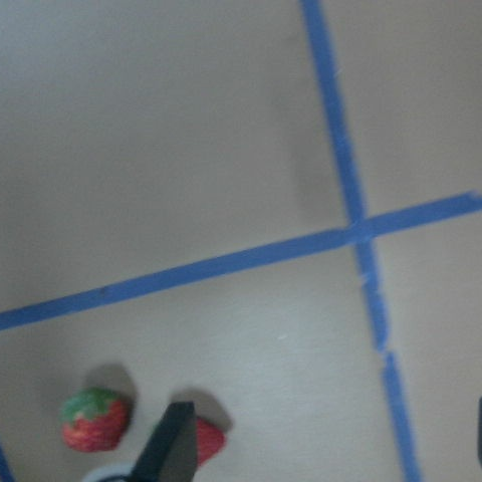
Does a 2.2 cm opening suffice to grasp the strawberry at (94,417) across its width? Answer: no
